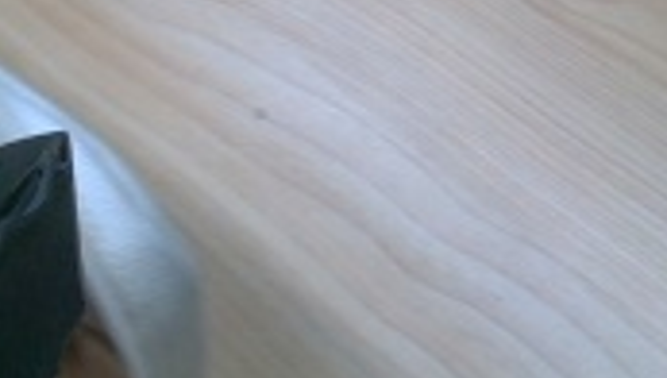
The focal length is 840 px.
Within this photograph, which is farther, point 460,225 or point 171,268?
point 460,225

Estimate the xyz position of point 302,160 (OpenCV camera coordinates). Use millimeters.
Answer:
(-9, -9, 259)

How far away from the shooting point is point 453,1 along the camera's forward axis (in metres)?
0.289

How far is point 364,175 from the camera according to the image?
257 millimetres

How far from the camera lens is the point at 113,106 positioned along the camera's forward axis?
26.8 cm

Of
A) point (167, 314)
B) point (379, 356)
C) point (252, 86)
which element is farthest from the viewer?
point (252, 86)

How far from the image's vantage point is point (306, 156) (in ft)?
0.851

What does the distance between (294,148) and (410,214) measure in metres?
0.041

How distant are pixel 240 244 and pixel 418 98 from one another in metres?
0.075

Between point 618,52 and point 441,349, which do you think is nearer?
point 441,349

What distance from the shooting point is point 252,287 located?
0.240 metres

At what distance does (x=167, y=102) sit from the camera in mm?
269

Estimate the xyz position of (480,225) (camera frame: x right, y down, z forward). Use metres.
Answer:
(0.043, 0.010, 0.250)

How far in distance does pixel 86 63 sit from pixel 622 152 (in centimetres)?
17.5

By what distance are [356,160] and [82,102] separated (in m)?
0.091

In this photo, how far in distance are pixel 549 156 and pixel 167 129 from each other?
0.119m

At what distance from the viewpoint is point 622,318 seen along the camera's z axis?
237 mm

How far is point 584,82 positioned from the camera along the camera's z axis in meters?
0.273

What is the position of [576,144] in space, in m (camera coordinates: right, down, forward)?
(0.076, -0.014, 0.263)

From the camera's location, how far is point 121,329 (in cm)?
13.9

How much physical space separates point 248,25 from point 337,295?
101 mm

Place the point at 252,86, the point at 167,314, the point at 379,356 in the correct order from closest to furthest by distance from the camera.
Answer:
the point at 167,314 → the point at 379,356 → the point at 252,86

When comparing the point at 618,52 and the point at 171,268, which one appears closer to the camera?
the point at 171,268
